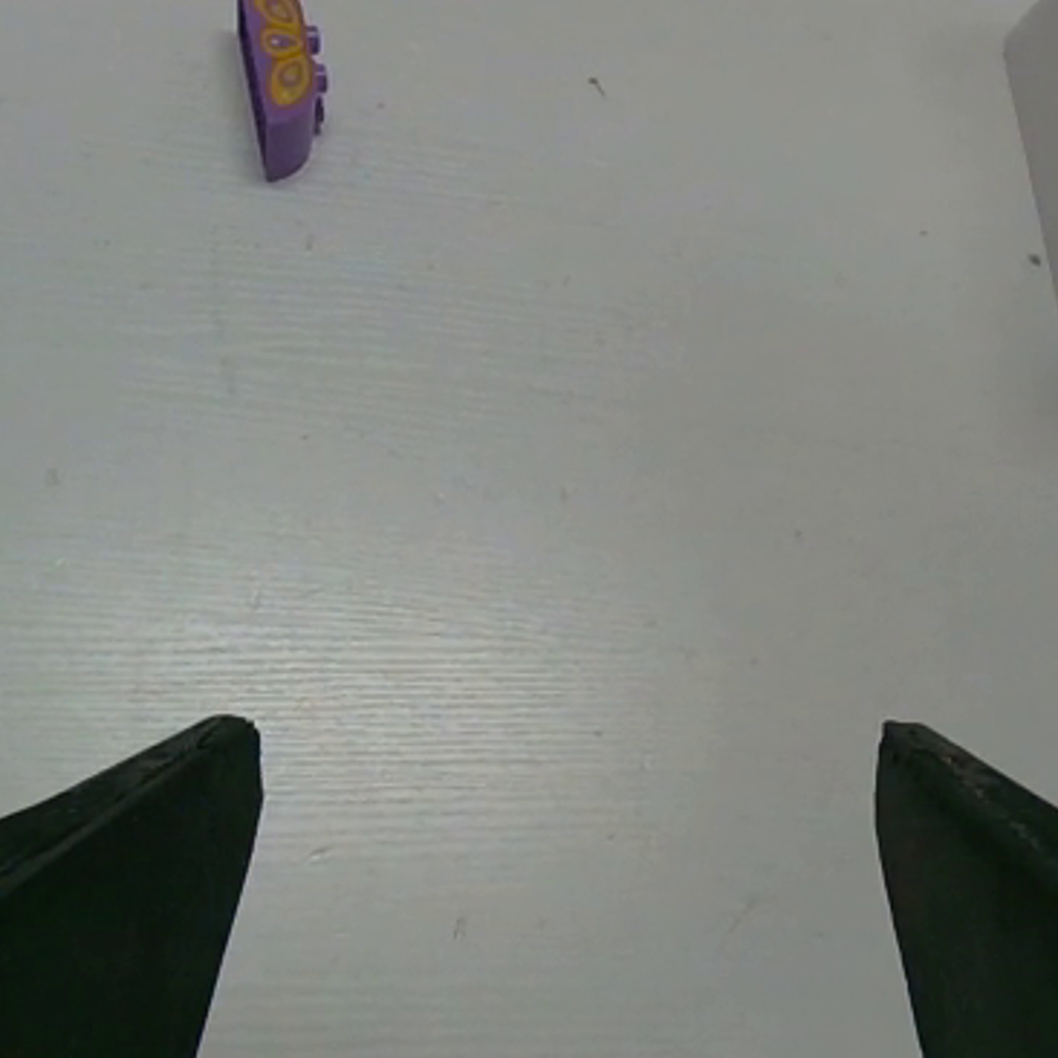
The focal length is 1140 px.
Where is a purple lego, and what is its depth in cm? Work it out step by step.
Location: (287, 85)
Opposite edges: (247, 75), (319, 63)
Apparent size = √((319 - 247)² + (75 - 63)²) = 73 px
True size ≈ 2.4 cm
Depth = focal length × true size / apparent size = 1140 × 2.4 / 73 = 37.5 cm
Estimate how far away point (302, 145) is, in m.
0.396
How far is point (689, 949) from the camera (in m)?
0.373
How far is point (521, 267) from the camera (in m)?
0.423
